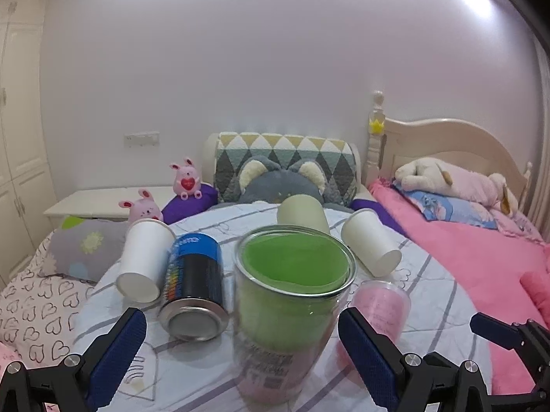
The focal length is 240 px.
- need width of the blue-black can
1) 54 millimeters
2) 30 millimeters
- 1
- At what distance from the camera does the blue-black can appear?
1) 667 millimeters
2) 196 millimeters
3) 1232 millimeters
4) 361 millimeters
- 2
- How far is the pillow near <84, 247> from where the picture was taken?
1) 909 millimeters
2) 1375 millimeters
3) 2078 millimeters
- 1
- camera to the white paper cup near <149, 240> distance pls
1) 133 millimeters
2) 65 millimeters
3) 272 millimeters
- 3
